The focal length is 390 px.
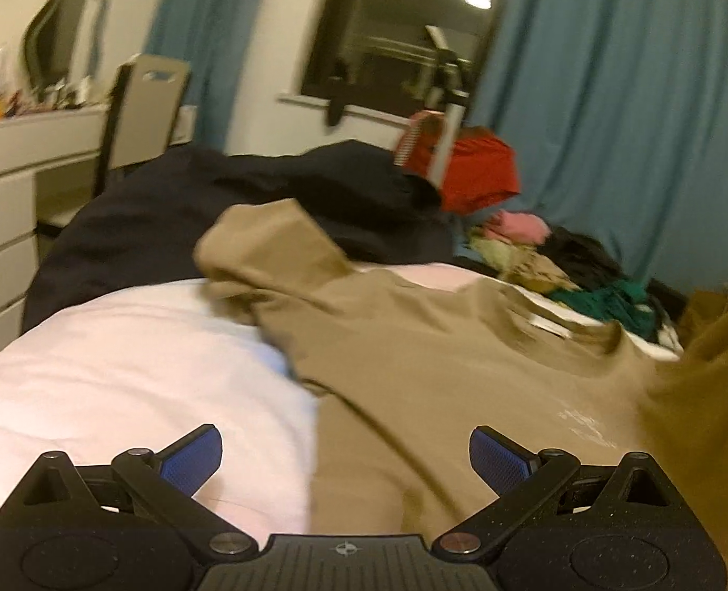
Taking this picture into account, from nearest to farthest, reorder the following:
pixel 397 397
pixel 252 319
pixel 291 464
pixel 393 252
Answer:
pixel 291 464 < pixel 397 397 < pixel 252 319 < pixel 393 252

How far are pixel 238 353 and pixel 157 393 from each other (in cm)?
7.0

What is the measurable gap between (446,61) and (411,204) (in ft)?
1.96

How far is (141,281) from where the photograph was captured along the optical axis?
1.049 feet

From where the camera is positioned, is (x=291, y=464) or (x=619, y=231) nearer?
(x=291, y=464)

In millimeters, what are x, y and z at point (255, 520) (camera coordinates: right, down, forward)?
(-55, 113, 171)

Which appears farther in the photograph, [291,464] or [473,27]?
[473,27]

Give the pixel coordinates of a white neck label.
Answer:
(549, 325)

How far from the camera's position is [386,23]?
1410 millimetres

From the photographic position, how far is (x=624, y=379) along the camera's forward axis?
34.1 cm

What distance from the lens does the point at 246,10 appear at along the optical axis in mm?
1266

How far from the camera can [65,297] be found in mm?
296

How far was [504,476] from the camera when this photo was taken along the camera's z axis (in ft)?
0.34

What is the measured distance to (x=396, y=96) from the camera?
1.47m

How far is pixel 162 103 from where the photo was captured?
98.6 cm

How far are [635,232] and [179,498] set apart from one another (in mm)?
1774

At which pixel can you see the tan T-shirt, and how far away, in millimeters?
(449, 379), 297 millimeters

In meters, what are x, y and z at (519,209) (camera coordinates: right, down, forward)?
(0.573, -0.327, 1.356)

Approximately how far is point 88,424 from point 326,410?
0.15 metres
